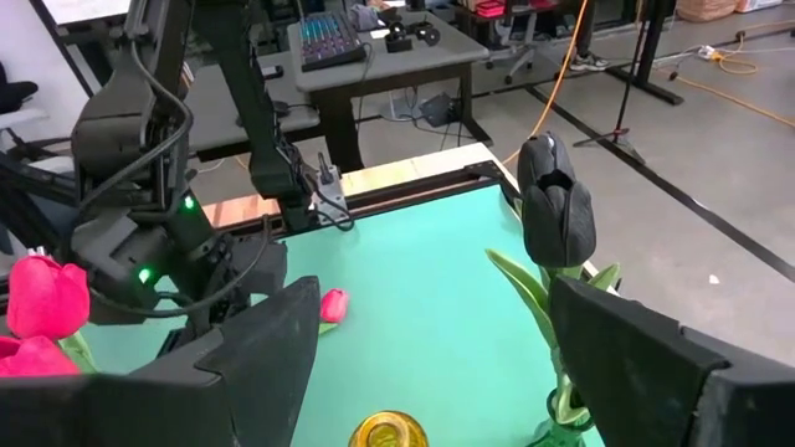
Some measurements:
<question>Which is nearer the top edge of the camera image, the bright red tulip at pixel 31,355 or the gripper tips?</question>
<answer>the gripper tips</answer>
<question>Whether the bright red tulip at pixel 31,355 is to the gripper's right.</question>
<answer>no</answer>
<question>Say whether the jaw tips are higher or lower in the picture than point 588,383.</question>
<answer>higher</answer>
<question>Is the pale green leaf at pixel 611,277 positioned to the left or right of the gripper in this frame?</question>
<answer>right</answer>
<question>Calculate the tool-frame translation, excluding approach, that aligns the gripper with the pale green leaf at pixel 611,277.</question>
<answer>0.089 metres right and 0.037 metres down</answer>
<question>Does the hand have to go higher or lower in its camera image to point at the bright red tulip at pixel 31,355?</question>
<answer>down</answer>
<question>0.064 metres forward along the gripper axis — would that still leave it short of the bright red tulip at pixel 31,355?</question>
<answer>no</answer>
